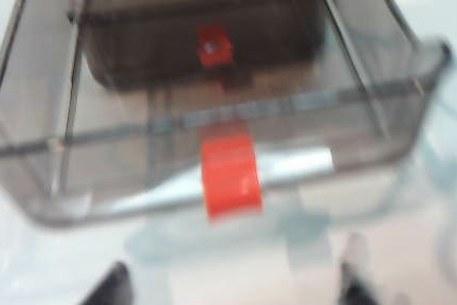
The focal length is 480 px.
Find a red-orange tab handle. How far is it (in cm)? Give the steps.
Pixel: (231, 174)
Opposite edges: (223, 136), (234, 210)
Apparent size = sqrt((234 - 223)^2 + (210 - 136)^2) = 75 px
Physical size ≈ 2.1 cm
Distance from the camera = focal length * physical size / apparent size = 480 * 2.1 / 75 = 13.4 cm
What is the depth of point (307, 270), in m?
0.19
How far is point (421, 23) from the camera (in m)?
0.30
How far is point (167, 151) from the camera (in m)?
0.14
